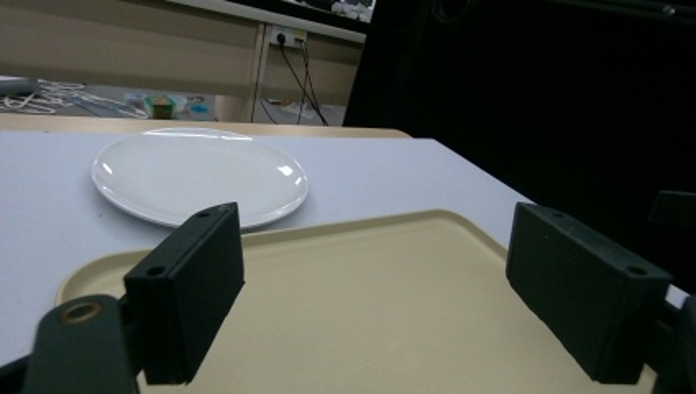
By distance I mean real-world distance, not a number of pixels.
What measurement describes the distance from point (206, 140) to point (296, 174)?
0.388ft

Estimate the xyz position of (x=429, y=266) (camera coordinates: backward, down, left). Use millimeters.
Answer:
(-340, 66, -77)

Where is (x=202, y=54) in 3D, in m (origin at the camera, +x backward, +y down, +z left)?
(-1.361, -0.547, 0.558)

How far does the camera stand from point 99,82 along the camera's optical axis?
4.077 feet

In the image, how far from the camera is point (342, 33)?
1526 mm

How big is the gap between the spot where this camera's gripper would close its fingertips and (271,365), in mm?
146

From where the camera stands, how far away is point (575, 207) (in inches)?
39.82

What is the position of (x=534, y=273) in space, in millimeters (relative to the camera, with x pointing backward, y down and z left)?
(-90, 19, -47)

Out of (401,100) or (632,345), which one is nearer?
(632,345)

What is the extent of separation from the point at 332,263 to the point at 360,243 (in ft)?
0.150

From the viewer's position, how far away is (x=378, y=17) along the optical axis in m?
1.325

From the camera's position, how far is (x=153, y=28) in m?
1.235

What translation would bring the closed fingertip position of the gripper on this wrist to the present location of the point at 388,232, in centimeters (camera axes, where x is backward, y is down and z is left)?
(-26.1, 2.9, -3.2)

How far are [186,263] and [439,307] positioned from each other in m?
0.264

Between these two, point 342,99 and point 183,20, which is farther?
point 342,99

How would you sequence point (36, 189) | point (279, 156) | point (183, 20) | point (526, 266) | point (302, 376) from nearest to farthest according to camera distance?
point (526, 266)
point (302, 376)
point (36, 189)
point (279, 156)
point (183, 20)

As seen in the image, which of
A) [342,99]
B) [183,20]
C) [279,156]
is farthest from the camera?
[342,99]

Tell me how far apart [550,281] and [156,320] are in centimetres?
8.4

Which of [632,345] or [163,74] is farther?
[163,74]

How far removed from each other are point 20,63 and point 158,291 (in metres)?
1.521

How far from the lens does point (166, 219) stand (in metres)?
0.283

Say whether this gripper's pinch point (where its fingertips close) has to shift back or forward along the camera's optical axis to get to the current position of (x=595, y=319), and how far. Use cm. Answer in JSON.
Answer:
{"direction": "back", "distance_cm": 4.3}

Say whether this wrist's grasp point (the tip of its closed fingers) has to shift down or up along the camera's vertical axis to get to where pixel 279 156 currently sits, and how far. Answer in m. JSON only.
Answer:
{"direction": "up", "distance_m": 0.056}

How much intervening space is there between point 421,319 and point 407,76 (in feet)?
4.169

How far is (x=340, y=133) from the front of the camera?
25.58 inches

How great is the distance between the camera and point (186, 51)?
4.352 feet

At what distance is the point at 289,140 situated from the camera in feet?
1.693
